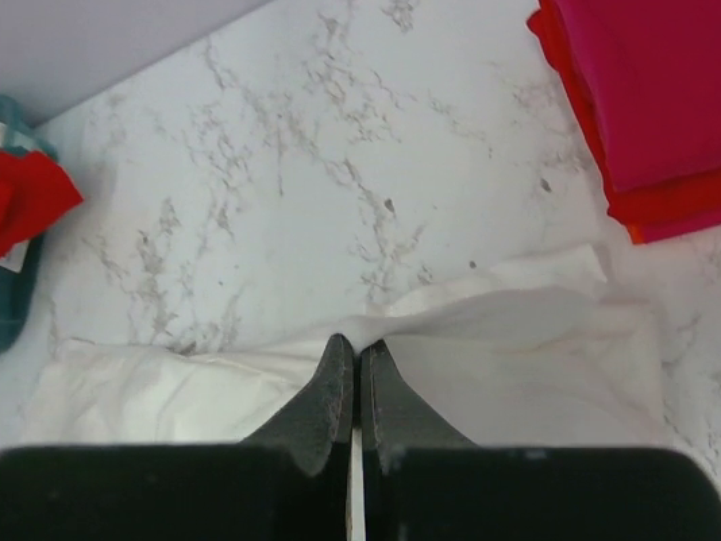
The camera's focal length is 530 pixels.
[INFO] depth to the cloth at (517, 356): 284 mm.
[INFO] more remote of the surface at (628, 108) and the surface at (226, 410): The surface at (226, 410).
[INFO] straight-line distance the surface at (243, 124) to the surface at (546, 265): 366 mm.
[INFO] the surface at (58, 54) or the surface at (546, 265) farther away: The surface at (58, 54).
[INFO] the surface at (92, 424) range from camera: 534 mm.
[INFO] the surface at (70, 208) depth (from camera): 619 mm.
